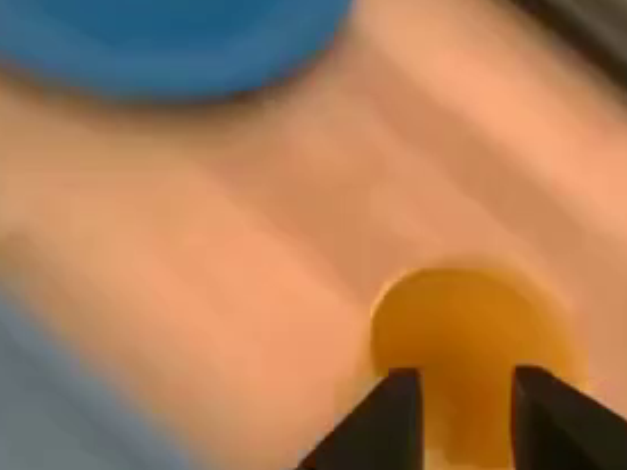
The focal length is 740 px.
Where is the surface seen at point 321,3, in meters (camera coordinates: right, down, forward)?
(0.006, -0.132, 0.430)

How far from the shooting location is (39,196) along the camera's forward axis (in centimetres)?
35.7

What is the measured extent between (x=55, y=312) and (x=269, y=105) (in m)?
0.154

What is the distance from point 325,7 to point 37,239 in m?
0.203

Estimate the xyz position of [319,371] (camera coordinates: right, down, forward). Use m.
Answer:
(0.004, 0.063, 0.340)

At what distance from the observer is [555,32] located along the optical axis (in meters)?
0.471

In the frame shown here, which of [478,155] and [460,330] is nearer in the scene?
[460,330]

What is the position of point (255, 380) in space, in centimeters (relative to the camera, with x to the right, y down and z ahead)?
(-2.5, 6.5, 33.3)

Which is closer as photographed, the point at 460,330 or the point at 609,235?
the point at 460,330

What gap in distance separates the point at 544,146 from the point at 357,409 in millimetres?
370

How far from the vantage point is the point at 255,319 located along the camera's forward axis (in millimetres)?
347

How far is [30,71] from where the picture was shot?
0.376 metres

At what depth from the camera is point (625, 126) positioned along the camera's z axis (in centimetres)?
43.8

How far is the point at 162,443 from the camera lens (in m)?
0.293

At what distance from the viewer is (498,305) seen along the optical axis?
0.921 ft

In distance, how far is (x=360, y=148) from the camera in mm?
404

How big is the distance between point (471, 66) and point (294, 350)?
0.702ft

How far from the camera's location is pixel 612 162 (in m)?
0.422

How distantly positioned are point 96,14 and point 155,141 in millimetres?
82

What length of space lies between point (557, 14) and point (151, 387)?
34.1cm

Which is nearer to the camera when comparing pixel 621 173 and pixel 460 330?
pixel 460 330
